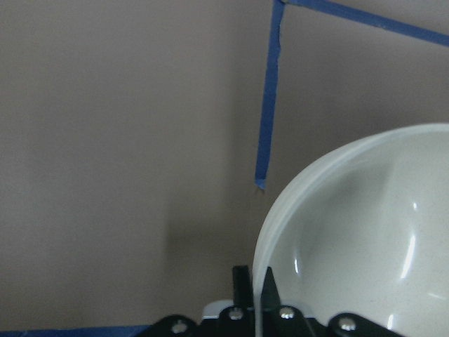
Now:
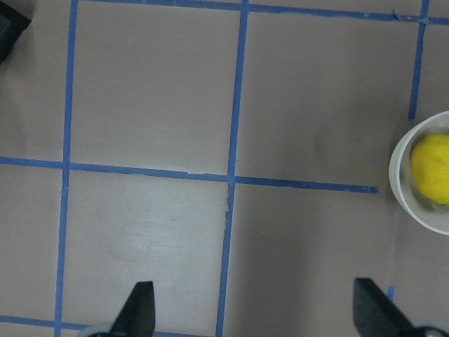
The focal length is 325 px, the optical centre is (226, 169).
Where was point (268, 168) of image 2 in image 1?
out of view
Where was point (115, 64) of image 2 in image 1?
out of view
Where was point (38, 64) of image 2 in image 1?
out of view
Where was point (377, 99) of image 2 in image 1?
[194, 138]
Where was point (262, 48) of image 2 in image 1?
out of view
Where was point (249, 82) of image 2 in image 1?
out of view
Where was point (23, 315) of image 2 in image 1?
out of view
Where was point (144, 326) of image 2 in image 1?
on the gripper
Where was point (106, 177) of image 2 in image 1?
out of view
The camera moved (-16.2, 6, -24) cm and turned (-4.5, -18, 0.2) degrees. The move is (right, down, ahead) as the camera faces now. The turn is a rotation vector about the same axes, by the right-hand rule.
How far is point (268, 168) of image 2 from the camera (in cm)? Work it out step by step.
Same point in image 1: out of view, so can't triangulate
Depth by eye ≈ 46.2 cm
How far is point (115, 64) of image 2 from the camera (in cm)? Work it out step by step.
Same point in image 1: out of view, so can't triangulate
Depth by eye ≈ 46.0 cm
